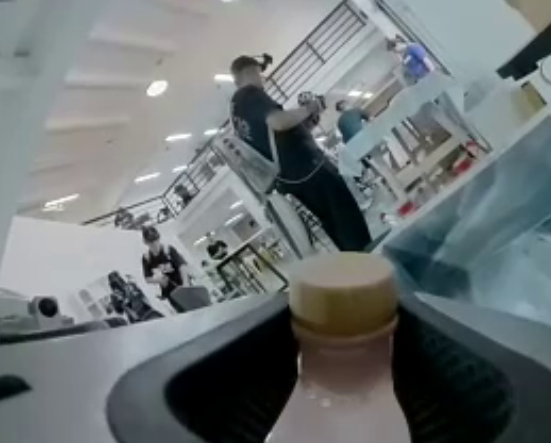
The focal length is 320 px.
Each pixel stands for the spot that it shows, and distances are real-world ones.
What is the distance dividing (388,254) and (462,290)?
135 mm

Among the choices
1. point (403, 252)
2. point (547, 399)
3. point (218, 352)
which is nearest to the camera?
point (547, 399)

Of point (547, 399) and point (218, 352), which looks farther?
point (218, 352)

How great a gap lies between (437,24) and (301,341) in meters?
1.729

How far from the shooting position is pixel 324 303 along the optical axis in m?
0.097

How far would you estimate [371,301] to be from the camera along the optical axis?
9.4 centimetres

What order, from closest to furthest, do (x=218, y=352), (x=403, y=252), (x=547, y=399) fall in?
(x=547, y=399) < (x=218, y=352) < (x=403, y=252)

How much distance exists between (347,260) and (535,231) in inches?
18.01

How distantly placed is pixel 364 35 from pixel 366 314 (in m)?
6.641

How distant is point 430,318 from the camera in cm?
8.6

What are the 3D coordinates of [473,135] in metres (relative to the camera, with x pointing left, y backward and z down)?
(-0.846, -1.169, -0.347)

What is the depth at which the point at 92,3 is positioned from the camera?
1.644 meters

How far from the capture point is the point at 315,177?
5.415 feet

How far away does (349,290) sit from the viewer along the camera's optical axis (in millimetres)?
94

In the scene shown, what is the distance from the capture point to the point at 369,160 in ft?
4.961

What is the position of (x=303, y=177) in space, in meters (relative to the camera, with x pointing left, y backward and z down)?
(-0.140, -1.675, -0.225)

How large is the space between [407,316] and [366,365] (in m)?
0.026

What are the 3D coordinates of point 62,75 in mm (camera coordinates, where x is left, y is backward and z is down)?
(1533, -1983, -910)

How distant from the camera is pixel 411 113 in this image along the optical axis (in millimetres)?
1275

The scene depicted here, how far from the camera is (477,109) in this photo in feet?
3.370

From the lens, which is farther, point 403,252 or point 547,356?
point 403,252

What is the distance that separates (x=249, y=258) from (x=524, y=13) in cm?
383.5
